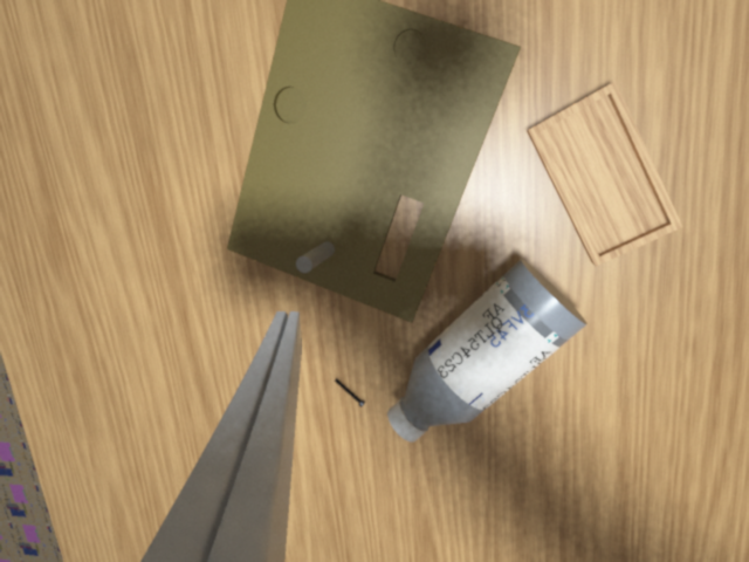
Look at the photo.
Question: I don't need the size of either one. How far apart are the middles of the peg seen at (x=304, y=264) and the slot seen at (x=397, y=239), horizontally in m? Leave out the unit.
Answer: 0.053

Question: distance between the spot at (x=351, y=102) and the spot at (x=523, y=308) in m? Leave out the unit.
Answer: 0.178

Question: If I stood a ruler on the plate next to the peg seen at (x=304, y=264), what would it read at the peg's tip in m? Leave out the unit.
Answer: 0.051

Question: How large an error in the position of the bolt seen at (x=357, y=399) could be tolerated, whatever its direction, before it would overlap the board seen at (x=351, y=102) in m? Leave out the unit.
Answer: 0.071

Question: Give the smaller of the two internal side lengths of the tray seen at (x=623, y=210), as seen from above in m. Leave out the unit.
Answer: 0.046

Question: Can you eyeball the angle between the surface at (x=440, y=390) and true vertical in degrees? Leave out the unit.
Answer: 72

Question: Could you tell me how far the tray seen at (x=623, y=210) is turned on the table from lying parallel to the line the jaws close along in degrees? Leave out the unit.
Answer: 59

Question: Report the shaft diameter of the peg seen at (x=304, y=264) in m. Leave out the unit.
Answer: 0.011

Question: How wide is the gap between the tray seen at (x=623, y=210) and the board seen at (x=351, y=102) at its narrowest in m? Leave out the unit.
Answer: 0.023

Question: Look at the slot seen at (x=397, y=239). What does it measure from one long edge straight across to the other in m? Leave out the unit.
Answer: 0.018

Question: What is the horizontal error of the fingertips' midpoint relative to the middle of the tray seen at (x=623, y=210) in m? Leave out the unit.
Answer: 0.149

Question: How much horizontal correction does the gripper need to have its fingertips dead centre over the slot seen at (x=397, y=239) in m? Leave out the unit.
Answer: 0.010

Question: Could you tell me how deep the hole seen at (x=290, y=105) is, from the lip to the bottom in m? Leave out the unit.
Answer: 0.005

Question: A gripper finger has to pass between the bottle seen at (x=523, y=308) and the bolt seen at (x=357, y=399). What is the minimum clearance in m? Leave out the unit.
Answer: 0.031

